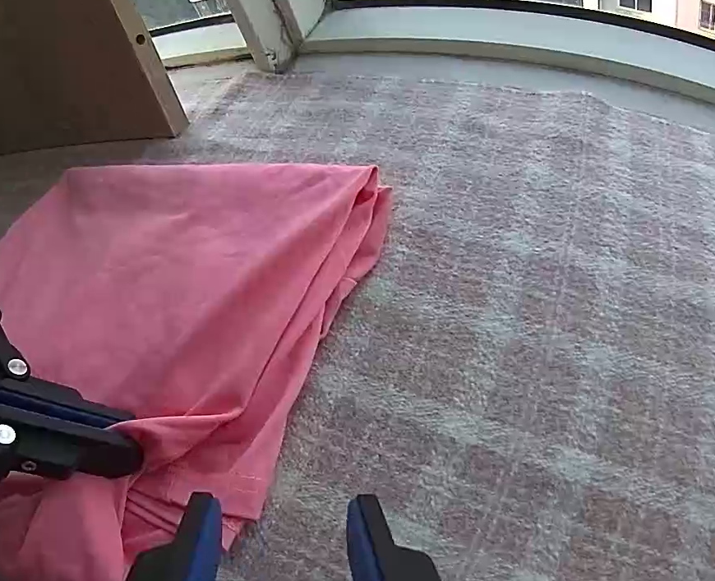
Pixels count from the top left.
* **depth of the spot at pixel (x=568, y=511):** 5.3 inches
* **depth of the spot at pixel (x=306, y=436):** 6.7 inches
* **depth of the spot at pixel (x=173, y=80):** 14.6 inches
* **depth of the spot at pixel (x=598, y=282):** 7.1 inches
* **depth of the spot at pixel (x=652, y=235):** 7.4 inches
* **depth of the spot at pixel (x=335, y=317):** 7.7 inches
